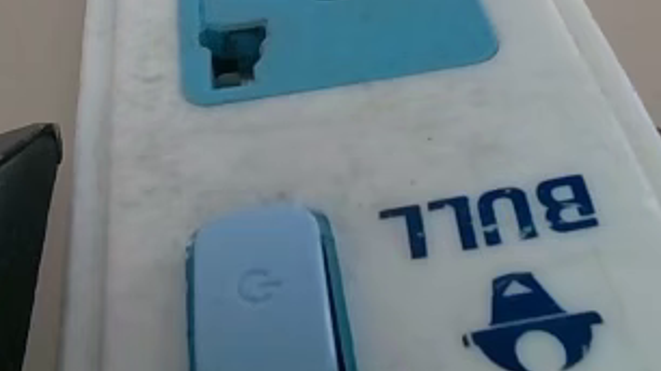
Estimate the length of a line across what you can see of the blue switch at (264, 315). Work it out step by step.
Physical size ≈ 1.2 cm
Edge pixels: (189, 323), (333, 309)
Size in pixels = √((333 - 189)² + (323 - 309)²) = 145 px
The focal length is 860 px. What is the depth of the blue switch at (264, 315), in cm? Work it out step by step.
Depth = focal length · physical size / size in pixels = 860 · 1.2 / 145 = 7.1 cm
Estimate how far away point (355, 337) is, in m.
0.07
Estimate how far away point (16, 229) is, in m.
0.09
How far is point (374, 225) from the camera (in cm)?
7.6
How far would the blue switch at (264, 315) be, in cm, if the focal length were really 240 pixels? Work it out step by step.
Depth = focal length · physical size / size in pixels = 240 · 1.2 / 145 = 2.0 cm
